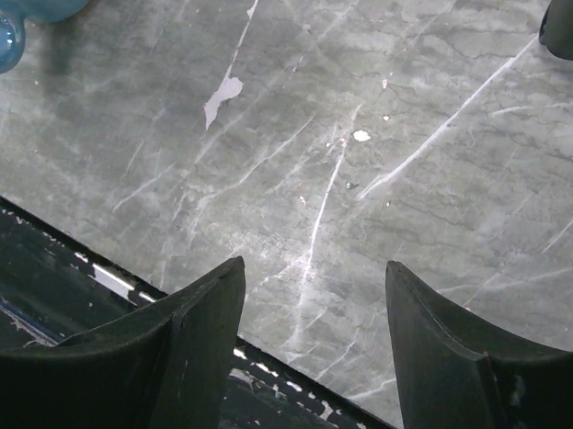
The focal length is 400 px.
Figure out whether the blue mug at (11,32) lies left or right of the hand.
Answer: left
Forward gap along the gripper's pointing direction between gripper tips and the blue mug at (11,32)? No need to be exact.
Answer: 14 centimetres
